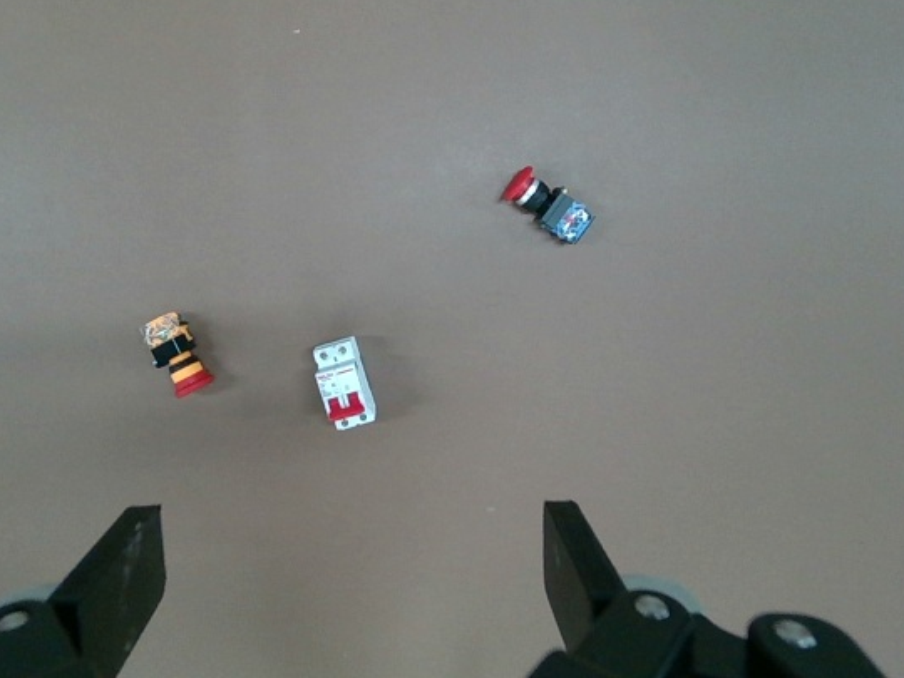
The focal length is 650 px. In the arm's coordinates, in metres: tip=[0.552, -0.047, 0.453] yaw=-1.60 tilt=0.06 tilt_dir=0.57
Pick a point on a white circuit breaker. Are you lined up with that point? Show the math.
White circuit breaker: at (342, 375)
Spot straight below the gripper: (397, 311)
Offset right in the picture ≈ -0.047 m
Offset up in the picture ≈ -0.048 m
Picture right, in the arm's axes = (cos(yaw), sin(yaw)) = (cos(-1.60), sin(-1.60)) = (-0.029, -1.000)
Picture up, in the arm's axes = (-sin(yaw), cos(yaw)) = (1.000, -0.029)
Move = offset right × picture right + offset up × picture up = -0.047 × (-0.029, -1.000) + (-0.048) × (1.000, -0.029) = (-0.047, 0.048) m
New position = tip + move = (0.552, -0.047) + (-0.047, 0.048) = (0.505, 0.001) m
Length of the move = √((-0.047)² + 0.048²) = 0.067 m
Lined up (within 0.02 m)? 0.067 ≥ 0.02, so no
